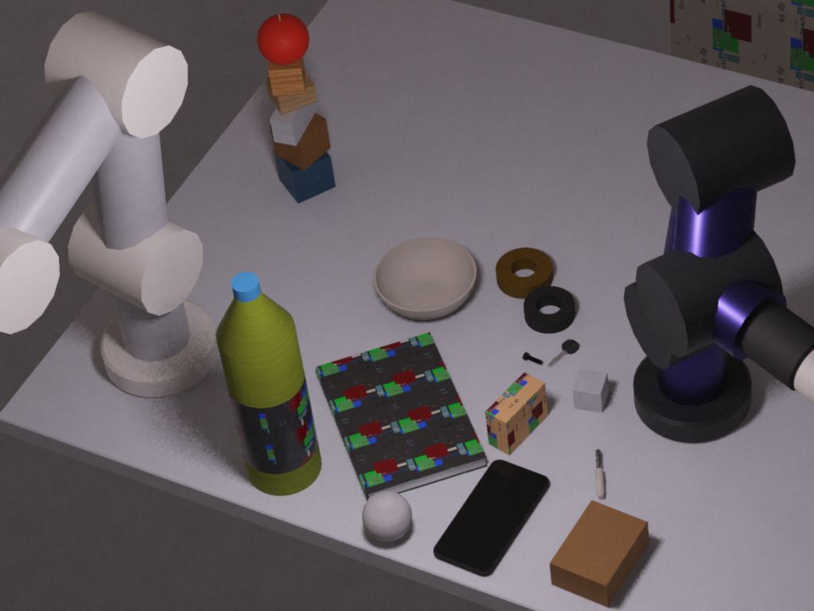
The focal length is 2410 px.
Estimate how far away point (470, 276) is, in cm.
295.9
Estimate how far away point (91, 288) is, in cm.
434.2
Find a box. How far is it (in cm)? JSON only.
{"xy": [599, 553], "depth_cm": 263.3}
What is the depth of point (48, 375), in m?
2.96
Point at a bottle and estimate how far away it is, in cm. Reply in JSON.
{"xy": [268, 391], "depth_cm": 265.5}
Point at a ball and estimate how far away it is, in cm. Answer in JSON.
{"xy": [386, 515], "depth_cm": 268.5}
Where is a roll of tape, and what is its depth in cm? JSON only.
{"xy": [551, 320], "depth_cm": 290.8}
